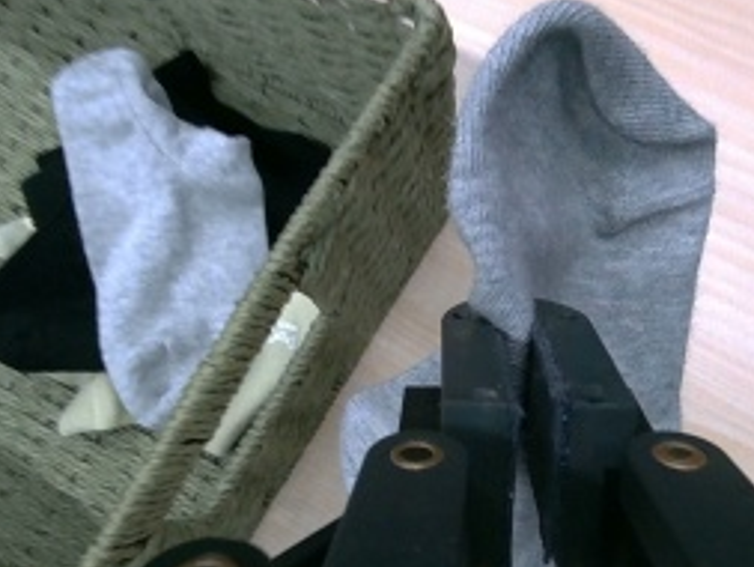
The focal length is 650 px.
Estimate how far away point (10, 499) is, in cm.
28.6
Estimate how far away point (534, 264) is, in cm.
13.1
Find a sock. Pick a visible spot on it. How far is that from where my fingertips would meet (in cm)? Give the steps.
Where the fingertips would meet: pixel (503, 350), depth ~ 11.2 cm
Sock: pixel (165, 180), depth ~ 25.3 cm
Ahead = object depth - fingertip depth = 25.3 - 11.2 = 14.1 cm
Right of the fingertips ~ -12.1 cm
Down from the fingertips ~ -5.8 cm
Straight-line distance = sqrt(ahead**2 + right**2 + down**2) = sqrt(14.1**2 + (-12.1)**2 + (-5.8)**2) = 19.5 cm
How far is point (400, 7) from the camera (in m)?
0.189
